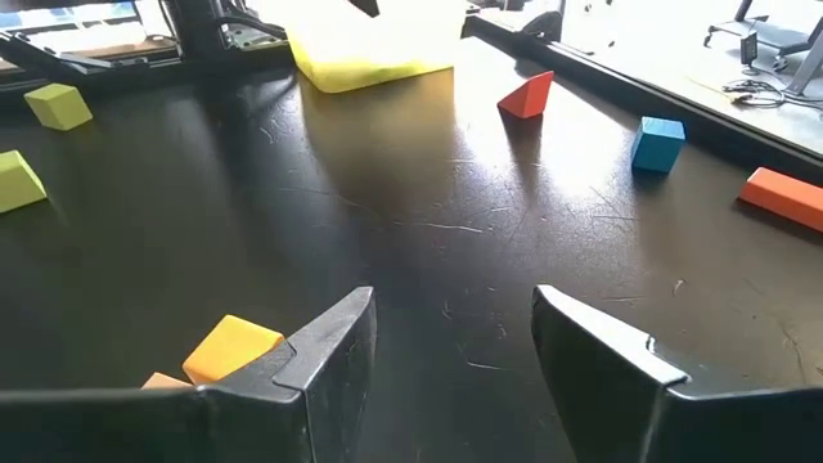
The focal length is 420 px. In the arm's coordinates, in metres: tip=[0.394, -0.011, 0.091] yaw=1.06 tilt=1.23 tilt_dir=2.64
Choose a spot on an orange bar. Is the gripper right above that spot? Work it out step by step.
Orange bar: at (785, 197)
Going straight down, the gripper lands at: (450, 460)
Gap right in the picture ≈ 0.235 m
Gap up in the picture ≈ 0.159 m
Picture right, in the arm's axes = (cos(yaw), sin(yaw)) = (cos(1.06), sin(1.06)) = (0.489, 0.872)
Picture up, in the arm's axes = (-sin(yaw), cos(yaw)) = (-0.872, 0.489)
Move = gap right × picture right + gap up × picture up = 0.235 × (0.489, 0.872) + 0.159 × (-0.872, 0.489) = (-0.024, 0.283) m
Goal = tip + move = (0.394, -0.011) + (-0.024, 0.283) = (0.370, 0.272) m
Length of the move = √((-0.024)² + 0.283²) = 0.284 m
Lined up (within 0.02 m)? 0.284 ≥ 0.02, so no
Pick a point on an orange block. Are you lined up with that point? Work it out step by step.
Orange block: at (233, 347)
Going straight down, the gripper lands at: (450, 460)
Gap right in the picture ≈ -0.092 m
Gap up in the picture ≈ 0.034 m
Picture right, in the arm's axes = (cos(yaw), sin(yaw)) = (cos(1.06), sin(1.06)) = (0.489, 0.872)
Picture up, in the arm's axes = (-sin(yaw), cos(yaw)) = (-0.872, 0.489)
Move = gap right × picture right + gap up × picture up = -0.092 × (0.489, 0.872) + 0.034 × (-0.872, 0.489) = (-0.075, -0.064) m
Goal = tip + move = (0.394, -0.011) + (-0.075, -0.064) = (0.319, -0.075) m
Length of the move = √((-0.075)² + (-0.064)²) = 0.099 m
Lined up (within 0.02 m)? 0.099 ≥ 0.02, so no
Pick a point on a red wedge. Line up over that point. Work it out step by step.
Red wedge: at (527, 93)
Going straight down, the gripper lands at: (450, 460)
Gap right in the picture ≈ 0.086 m
Gap up in the picture ≈ 0.301 m
Picture right, in the arm's axes = (cos(yaw), sin(yaw)) = (cos(1.06), sin(1.06)) = (0.489, 0.872)
Picture up, in the arm's axes = (-sin(yaw), cos(yaw)) = (-0.872, 0.489)
Move = gap right × picture right + gap up × picture up = 0.086 × (0.489, 0.872) + 0.301 × (-0.872, 0.489) = (-0.220, 0.222) m
Goal = tip + move = (0.394, -0.011) + (-0.220, 0.222) = (0.174, 0.211) m
Length of the move = √((-0.220)² + 0.222²) = 0.313 m
Lined up before the move (within 0.02 m)? 0.313 ≥ 0.02, so no
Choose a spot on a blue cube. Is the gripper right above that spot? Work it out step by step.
Blue cube: at (659, 143)
Going straight down, the gripper lands at: (450, 460)
Gap right in the picture ≈ 0.170 m
Gap up in the picture ≈ 0.216 m
Picture right, in the arm's axes = (cos(yaw), sin(yaw)) = (cos(1.06), sin(1.06)) = (0.489, 0.872)
Picture up, in the arm's axes = (-sin(yaw), cos(yaw)) = (-0.872, 0.489)
Move = gap right × picture right + gap up × picture up = 0.170 × (0.489, 0.872) + 0.216 × (-0.872, 0.489) = (-0.105, 0.254) m
Goal = tip + move = (0.394, -0.011) + (-0.105, 0.254) = (0.289, 0.243) m
Length of the move = √((-0.105)² + 0.254²) = 0.275 m
Lined up (within 0.02 m)? 0.275 ≥ 0.02, so no
